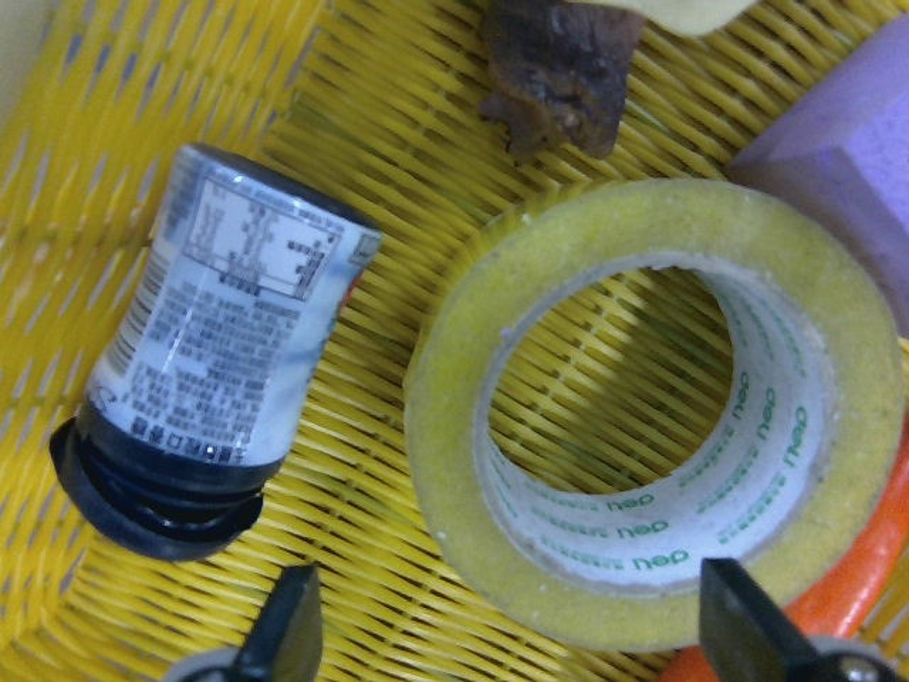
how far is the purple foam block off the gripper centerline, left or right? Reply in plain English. Roughly 2.7 in right for the purple foam block.
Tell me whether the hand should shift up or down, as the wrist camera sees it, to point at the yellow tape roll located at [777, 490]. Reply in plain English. Needs to go up.
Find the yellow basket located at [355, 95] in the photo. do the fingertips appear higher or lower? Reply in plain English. In the photo, the fingertips appear lower than the yellow basket located at [355, 95].
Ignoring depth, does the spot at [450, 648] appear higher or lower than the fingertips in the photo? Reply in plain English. In the photo, the spot at [450, 648] appears lower than the fingertips.
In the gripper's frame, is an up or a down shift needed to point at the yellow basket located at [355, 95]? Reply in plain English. Move the gripper up.
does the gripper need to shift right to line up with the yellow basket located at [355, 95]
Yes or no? No.
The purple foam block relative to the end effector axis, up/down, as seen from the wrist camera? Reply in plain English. Should be 3.9 in up.
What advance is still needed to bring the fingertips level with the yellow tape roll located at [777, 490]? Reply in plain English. Looks like 0.5 in.
